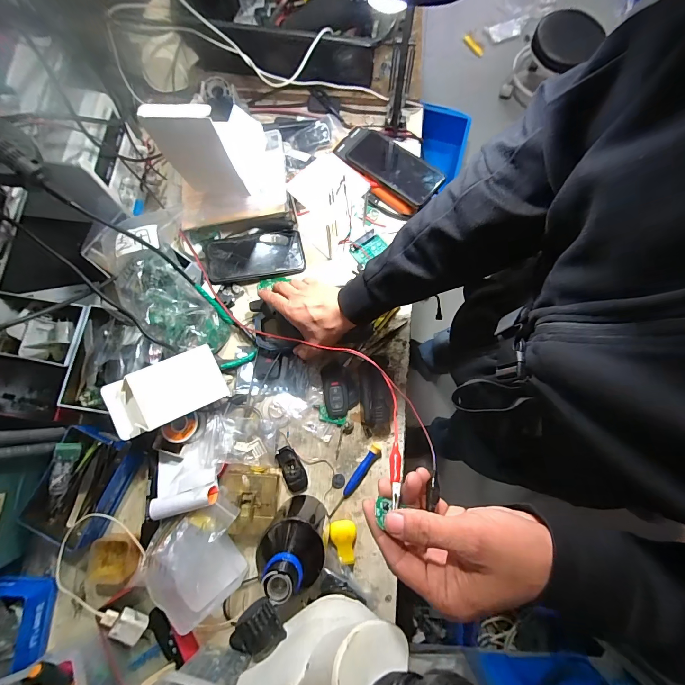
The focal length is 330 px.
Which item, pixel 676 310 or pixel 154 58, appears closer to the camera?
pixel 676 310

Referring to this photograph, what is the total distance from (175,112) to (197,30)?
0.279 meters

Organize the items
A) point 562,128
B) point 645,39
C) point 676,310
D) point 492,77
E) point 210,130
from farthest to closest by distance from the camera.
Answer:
point 492,77 > point 210,130 > point 562,128 > point 645,39 > point 676,310

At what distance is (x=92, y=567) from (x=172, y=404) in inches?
10.05

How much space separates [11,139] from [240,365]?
0.347 m

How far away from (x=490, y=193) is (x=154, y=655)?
2.305ft

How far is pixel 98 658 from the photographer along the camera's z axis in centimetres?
41.2

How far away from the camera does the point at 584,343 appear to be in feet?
0.809

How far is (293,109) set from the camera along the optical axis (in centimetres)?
61.8

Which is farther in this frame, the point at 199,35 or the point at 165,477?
the point at 199,35

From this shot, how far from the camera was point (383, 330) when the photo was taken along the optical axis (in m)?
0.544

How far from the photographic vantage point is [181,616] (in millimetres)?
429

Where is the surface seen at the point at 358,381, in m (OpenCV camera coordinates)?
(0.026, 0.063, 0.530)

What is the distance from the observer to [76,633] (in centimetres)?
45.9

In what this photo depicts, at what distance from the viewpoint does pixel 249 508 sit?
0.468 meters

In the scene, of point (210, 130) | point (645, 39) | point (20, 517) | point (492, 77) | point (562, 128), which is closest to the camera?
point (645, 39)

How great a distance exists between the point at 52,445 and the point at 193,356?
22.8 centimetres

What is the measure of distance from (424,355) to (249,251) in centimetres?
72.5

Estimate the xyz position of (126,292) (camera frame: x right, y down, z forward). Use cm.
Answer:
(-31.3, -7.3, 47.6)

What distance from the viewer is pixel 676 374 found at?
18.4 centimetres

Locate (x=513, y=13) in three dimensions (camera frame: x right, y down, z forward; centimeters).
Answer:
(80.8, -155.9, 155.6)

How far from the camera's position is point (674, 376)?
7.27 inches

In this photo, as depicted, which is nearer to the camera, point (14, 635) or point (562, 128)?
point (562, 128)
